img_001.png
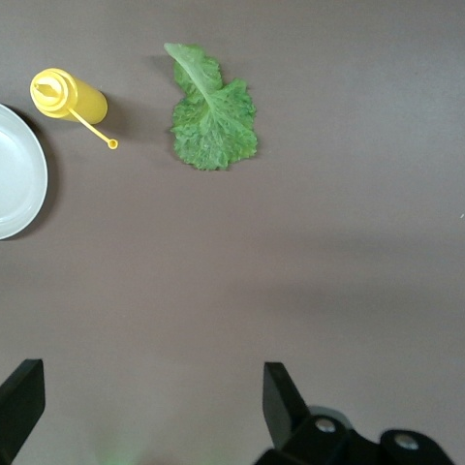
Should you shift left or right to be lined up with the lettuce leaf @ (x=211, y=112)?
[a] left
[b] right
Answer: [b]
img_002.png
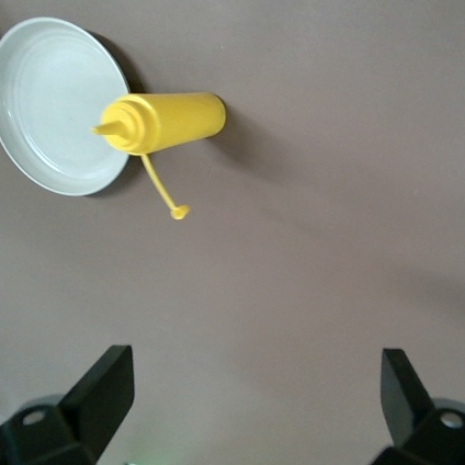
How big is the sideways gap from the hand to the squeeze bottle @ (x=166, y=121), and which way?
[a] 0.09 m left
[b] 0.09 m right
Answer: [a]
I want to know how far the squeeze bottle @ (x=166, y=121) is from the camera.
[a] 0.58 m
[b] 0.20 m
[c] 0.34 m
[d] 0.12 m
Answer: [c]
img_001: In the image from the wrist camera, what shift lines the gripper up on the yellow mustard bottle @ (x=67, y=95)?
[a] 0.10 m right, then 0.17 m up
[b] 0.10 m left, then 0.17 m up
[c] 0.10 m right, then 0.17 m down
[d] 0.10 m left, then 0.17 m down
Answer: [b]
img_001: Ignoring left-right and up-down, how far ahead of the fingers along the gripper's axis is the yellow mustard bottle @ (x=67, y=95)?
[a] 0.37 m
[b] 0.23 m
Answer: [b]
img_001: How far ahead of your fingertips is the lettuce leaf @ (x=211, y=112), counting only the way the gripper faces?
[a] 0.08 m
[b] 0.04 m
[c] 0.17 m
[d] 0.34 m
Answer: [d]
